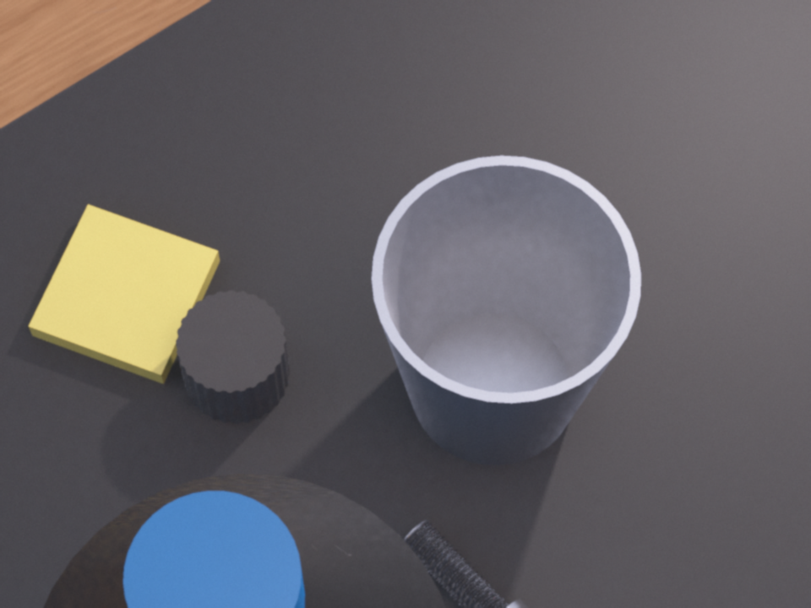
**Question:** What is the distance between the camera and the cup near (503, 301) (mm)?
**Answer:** About 712 millimeters.

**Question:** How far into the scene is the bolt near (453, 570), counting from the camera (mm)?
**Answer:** About 674 millimeters.

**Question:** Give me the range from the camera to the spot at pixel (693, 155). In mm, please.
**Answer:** About 746 millimeters.

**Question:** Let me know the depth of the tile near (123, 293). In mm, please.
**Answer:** About 716 millimeters.

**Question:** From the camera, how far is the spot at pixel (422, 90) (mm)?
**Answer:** About 755 millimeters.

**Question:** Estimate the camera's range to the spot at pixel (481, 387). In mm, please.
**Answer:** About 708 millimeters.

